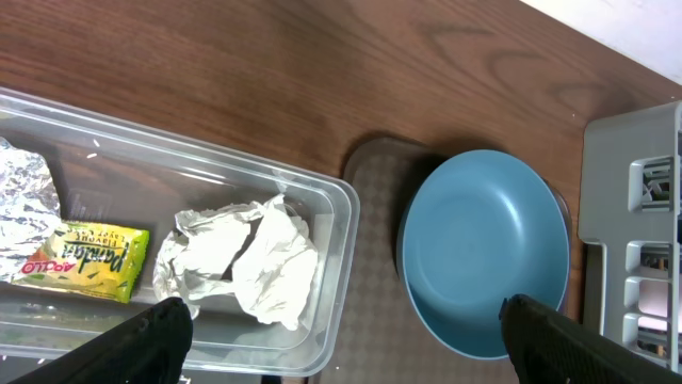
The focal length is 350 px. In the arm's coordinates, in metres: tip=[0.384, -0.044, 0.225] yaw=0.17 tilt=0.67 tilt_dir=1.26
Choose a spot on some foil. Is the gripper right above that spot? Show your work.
Foil: pixel (29, 201)
Going straight down, the gripper lands at: (256, 262)
Error right in the picture ~ -0.162 m
Error up in the picture ~ 0.044 m
Picture right, in the arm's axes = (cos(yaw), sin(yaw)) = (cos(0.17), sin(0.17)) = (0.986, 0.169)
Picture up, in the arm's axes = (-sin(yaw), cos(yaw)) = (-0.169, 0.986)
Move = error right * picture right + error up * picture up = -0.162 * (0.986, 0.169) + 0.044 * (-0.169, 0.986) = (-0.167, 0.016) m
New position = tip + move = (0.384, -0.044) + (-0.167, 0.016) = (0.217, -0.028) m
Length of the move = sqrt((-0.167)**2 + 0.016**2) = 0.168 m
Lined up (within 0.02 m)? 0.168 >= 0.02, so no
